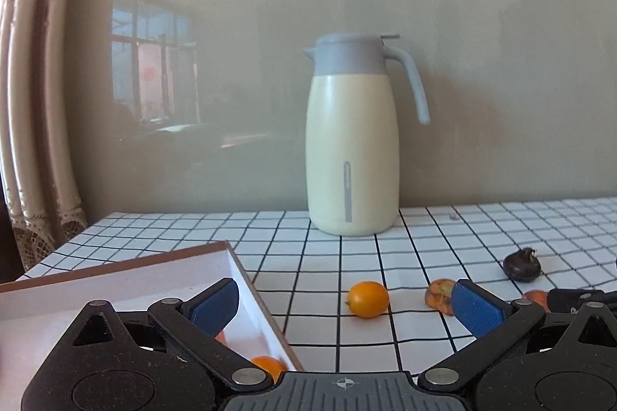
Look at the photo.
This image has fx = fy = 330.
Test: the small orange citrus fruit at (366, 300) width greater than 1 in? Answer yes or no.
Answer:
yes
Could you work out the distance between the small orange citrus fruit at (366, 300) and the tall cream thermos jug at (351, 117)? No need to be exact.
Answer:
approx. 23 cm
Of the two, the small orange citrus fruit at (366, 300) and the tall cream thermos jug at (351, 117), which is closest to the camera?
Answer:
the small orange citrus fruit
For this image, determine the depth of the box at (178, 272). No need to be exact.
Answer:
approx. 32 cm
